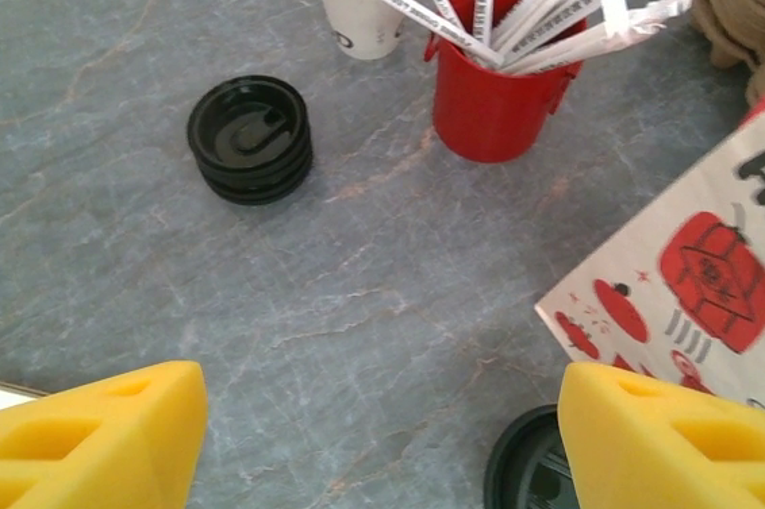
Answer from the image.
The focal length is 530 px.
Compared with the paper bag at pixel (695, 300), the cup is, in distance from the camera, farther.
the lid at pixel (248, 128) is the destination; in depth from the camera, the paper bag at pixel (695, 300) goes farther
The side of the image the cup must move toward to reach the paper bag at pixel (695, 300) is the right.
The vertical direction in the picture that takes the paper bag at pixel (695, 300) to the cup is up.
